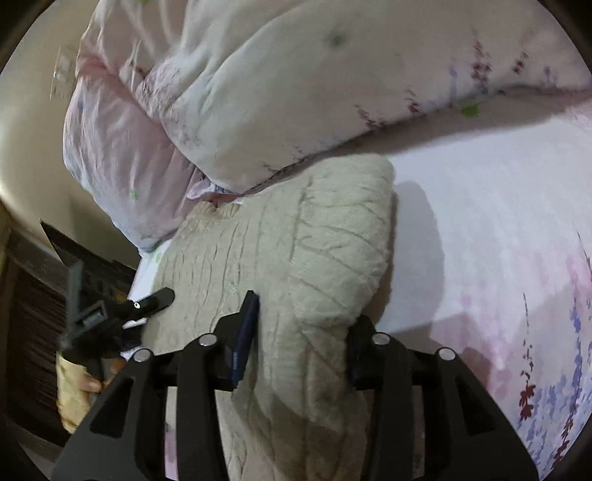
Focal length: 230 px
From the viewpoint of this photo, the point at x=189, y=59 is 131 millimeters away.
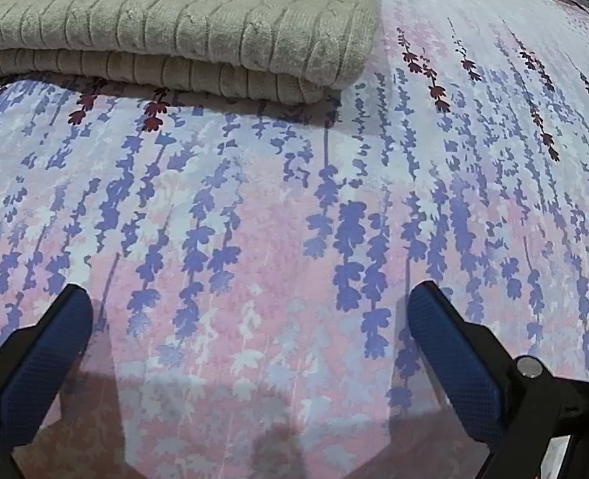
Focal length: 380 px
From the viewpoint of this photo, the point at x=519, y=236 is 141 millimeters away.
